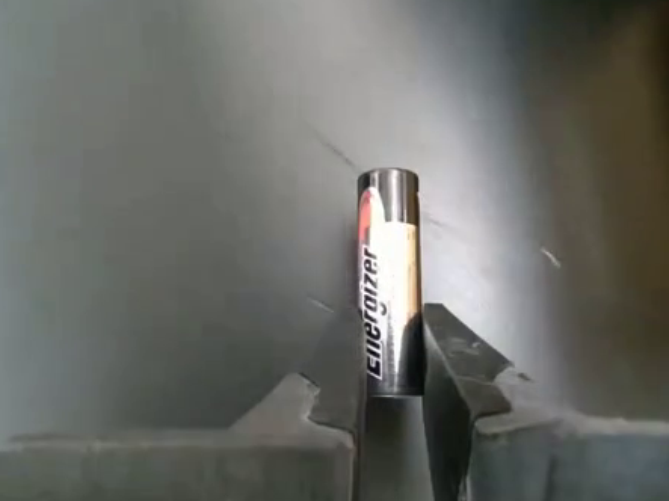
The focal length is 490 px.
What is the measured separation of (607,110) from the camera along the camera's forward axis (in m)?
0.143

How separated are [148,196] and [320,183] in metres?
0.049

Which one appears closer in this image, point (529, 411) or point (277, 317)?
point (529, 411)

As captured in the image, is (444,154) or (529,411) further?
(444,154)

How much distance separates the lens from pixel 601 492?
0.038 metres

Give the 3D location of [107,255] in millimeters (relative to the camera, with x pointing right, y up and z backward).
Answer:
(-62, -1, -131)

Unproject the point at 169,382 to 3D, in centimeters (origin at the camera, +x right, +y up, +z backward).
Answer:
(-4.2, -3.3, -12.2)

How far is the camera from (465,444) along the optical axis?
0.065 meters

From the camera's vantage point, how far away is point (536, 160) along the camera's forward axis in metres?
0.139

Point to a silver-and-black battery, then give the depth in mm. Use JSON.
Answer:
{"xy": [388, 276], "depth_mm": 108}

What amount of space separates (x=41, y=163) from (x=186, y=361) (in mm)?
73

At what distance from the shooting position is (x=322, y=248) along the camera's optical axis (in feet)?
0.434

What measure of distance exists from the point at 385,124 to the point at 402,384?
0.252ft

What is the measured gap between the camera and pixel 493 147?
0.141 metres

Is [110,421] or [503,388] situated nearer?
[503,388]

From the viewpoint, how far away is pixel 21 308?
0.127 meters

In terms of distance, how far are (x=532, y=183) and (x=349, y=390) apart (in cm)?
9.5

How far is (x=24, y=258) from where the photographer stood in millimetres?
131
